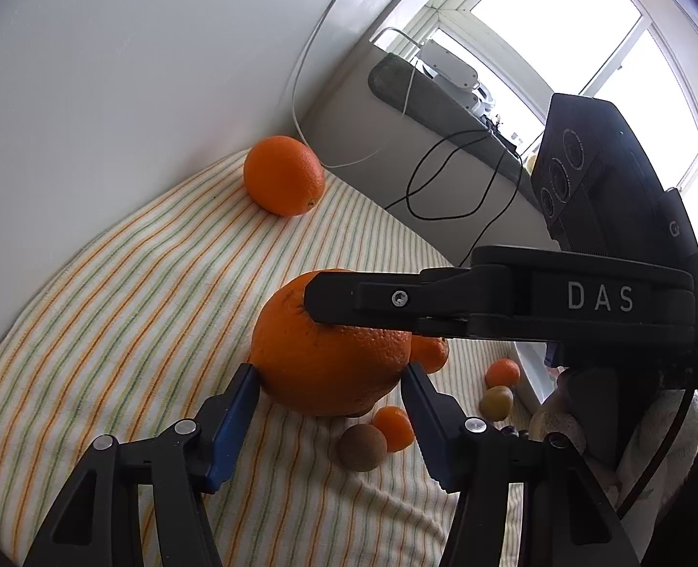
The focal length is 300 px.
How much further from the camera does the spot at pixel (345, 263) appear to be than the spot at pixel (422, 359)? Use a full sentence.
Relative to the spot at pixel (422, 359), the spot at pixel (345, 263) is further back by 0.042 m.
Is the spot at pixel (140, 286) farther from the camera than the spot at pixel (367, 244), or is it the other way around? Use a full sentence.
Depth comparison of the spot at pixel (140, 286) and the spot at pixel (367, 244): the farther is the spot at pixel (367, 244).
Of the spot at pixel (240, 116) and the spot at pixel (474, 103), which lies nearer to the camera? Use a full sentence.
The spot at pixel (240, 116) and the spot at pixel (474, 103) differ in depth, and the closer of them is the spot at pixel (240, 116).
